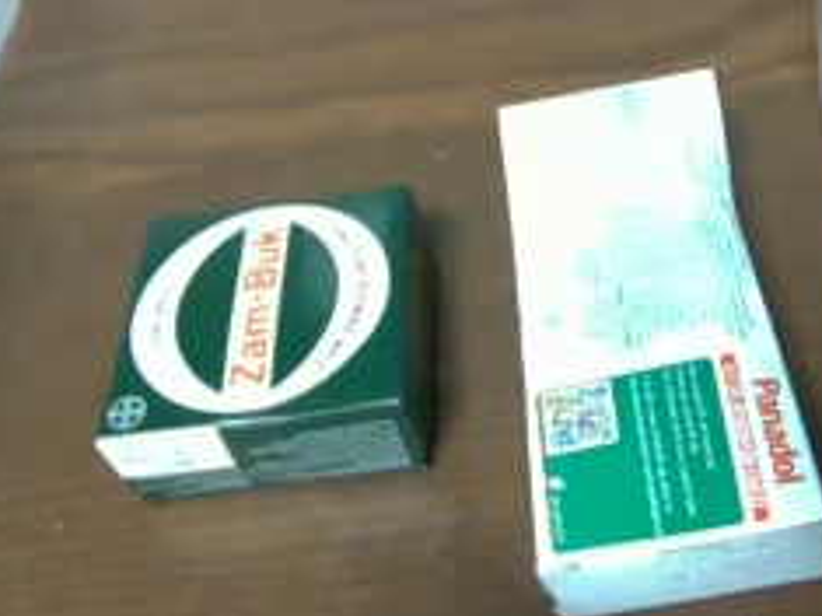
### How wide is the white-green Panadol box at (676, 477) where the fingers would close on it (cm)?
The physical width of the white-green Panadol box at (676, 477) comes out to 4.7 centimeters.

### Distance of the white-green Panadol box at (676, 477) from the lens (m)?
Looking through the camera, the white-green Panadol box at (676, 477) is about 0.201 meters away.

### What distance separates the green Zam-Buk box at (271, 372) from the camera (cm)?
The z-distance from the camera to the green Zam-Buk box at (271, 372) is 22.7 centimeters.

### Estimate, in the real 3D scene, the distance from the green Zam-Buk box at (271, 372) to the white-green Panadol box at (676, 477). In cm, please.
Going straight from the green Zam-Buk box at (271, 372) to the white-green Panadol box at (676, 477) covers 8.5 centimeters.

